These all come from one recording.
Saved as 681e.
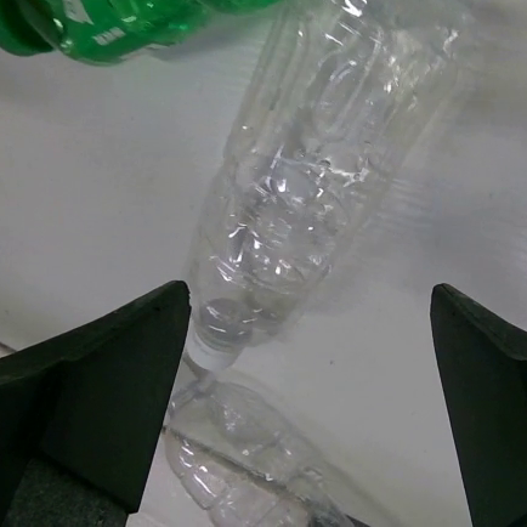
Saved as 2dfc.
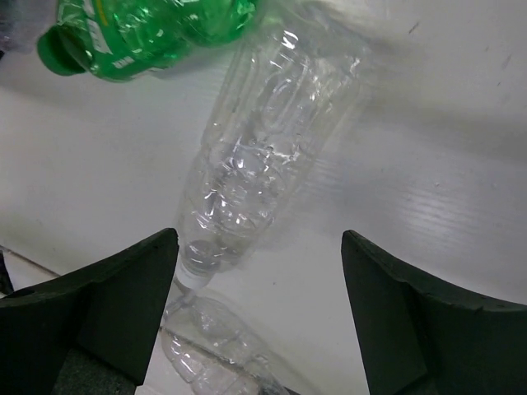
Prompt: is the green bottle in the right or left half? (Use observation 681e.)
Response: Left.

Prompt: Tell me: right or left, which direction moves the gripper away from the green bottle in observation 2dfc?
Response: Right.

